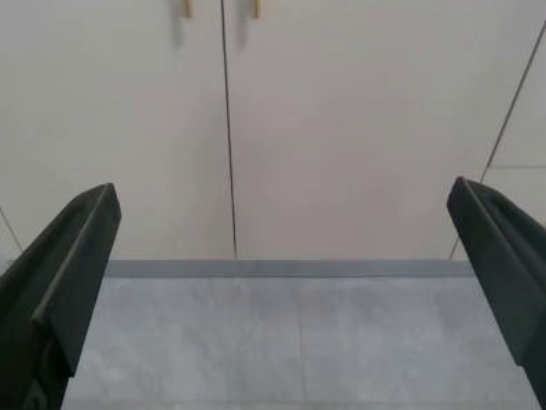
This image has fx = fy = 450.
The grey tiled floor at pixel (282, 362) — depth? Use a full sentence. The distance from the camera to the grey tiled floor at pixel (282, 362) comes out to 32.7 inches.
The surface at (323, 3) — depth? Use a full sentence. The surface at (323, 3) is at a depth of 21.4 inches.
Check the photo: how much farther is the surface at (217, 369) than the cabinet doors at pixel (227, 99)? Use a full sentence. Along the depth axis, the surface at (217, 369) lies beyond the cabinet doors at pixel (227, 99) by 7.5 inches.
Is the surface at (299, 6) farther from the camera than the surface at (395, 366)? no
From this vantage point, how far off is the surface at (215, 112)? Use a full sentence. The camera is separated from the surface at (215, 112) by 25.2 inches.
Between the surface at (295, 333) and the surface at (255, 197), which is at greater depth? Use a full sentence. Of the surface at (295, 333) and the surface at (255, 197), the one sitting further away is the surface at (295, 333).
